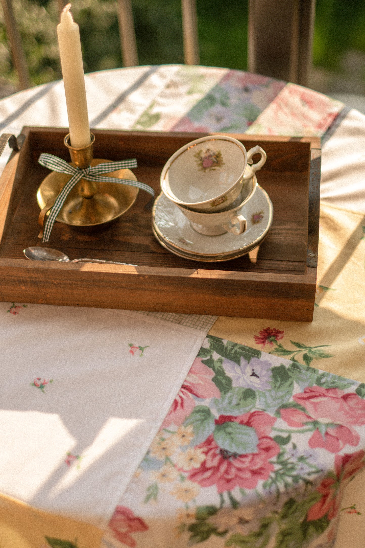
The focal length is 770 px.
The width of the porcelain teacup seen at x=209, y=173 is 87 millimetres.
Looking through the camera, the white taper candle is about 862 millimetres away.
The direct distance between the white saucer seen at x=211, y=245 and the porcelain teacup seen at x=209, y=173 works out to 95 millimetres.
Based on the photo, the length of the silver spoon is estimated at 130 millimetres.
A gripper closing on the white taper candle needs an opening of about 23 millimetres.
The physical width of the green gingham ribbon comes out to 13 millimetres.
From where the picture was taken, the green gingham ribbon is about 932 millimetres away.
Measured end to end, the porcelain teacup seen at x=209, y=173 is approximately 129 millimetres.
